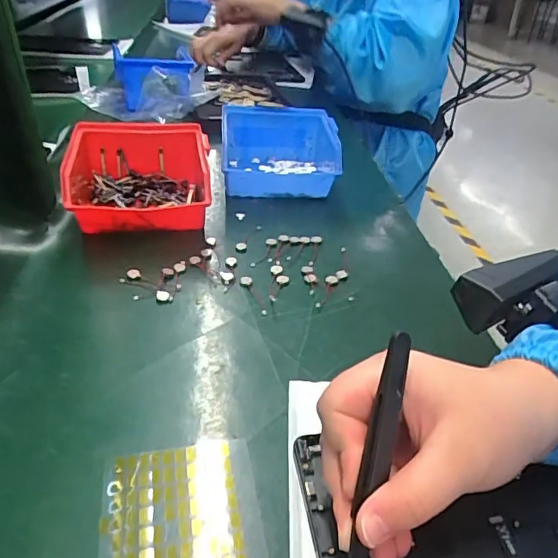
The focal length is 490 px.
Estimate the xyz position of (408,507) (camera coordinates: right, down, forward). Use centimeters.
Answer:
(5.1, 9.0, 19.3)

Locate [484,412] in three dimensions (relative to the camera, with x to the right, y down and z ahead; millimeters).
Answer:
(87, 57, 208)

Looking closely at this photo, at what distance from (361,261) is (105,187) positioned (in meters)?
0.258

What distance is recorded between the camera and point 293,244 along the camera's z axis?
1.464 ft

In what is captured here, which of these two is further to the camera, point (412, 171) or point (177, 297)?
point (412, 171)

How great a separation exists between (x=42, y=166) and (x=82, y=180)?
0.196ft

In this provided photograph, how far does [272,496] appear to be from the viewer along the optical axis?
0.813 ft

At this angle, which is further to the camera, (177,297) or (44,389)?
(177,297)

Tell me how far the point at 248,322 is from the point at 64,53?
0.877 m

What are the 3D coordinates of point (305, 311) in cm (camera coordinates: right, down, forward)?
(2.0, 2.5, 37.2)

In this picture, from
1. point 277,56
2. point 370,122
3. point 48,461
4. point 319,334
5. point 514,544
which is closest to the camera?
point 514,544

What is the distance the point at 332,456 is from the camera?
0.223 meters

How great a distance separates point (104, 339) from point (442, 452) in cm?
23.2

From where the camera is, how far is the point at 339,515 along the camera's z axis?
21.5 centimetres

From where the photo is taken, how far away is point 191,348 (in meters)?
0.332

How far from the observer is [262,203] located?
516mm

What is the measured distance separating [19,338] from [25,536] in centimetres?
14.0

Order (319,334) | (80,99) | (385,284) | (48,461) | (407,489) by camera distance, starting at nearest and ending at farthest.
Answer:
(407,489) → (48,461) → (319,334) → (385,284) → (80,99)

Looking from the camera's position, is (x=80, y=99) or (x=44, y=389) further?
(x=80, y=99)

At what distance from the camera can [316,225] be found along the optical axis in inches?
19.12

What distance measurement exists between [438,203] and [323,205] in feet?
5.161

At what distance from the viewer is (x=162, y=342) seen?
33.5cm

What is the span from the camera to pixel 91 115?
674mm
